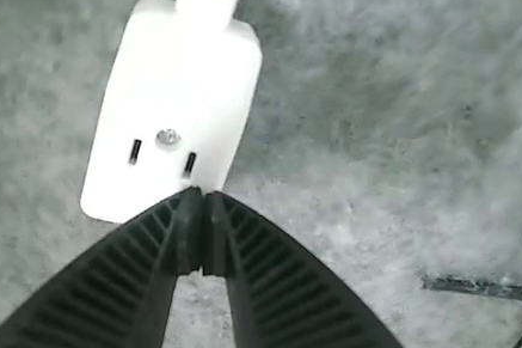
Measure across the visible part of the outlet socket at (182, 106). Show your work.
Real size ≈ 3.0 cm
Opposite edges: (107, 87), (246, 123)
Apparent size = √((246 − 107)² + (123 − 87)²) = 144 px
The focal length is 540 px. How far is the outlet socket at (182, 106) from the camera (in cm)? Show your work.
Depth = focal length × real size / apparent size = 540 × 3.0 / 144 = 11.2 cm
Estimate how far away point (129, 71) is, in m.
0.109
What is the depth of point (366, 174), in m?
0.139
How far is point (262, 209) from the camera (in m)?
0.144
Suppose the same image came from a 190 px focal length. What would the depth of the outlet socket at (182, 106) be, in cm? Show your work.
Depth = focal length × real size / apparent size = 190 × 3.0 / 144 = 4.0 cm
